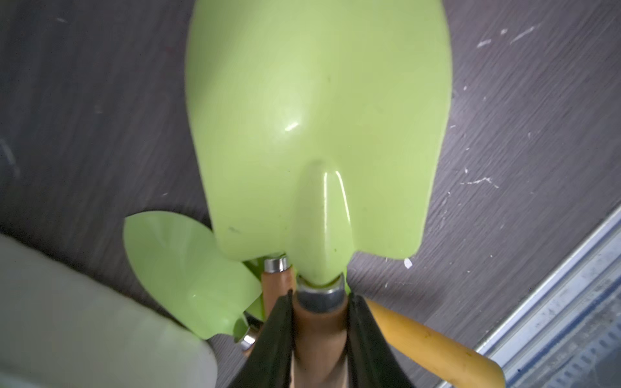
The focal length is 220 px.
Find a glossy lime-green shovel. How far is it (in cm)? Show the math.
Position in the image: (205, 287)
Edges: (134, 214), (245, 329)
Size in the image = √((245 - 134)² + (329 - 214)²) = 160 px
True size ≈ 10.4 cm
Depth = focal length · true size / size in the image = 220 · 10.4 / 160 = 14.3 cm
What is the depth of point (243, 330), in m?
0.153
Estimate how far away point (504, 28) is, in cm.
13.3
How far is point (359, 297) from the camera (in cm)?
7.2
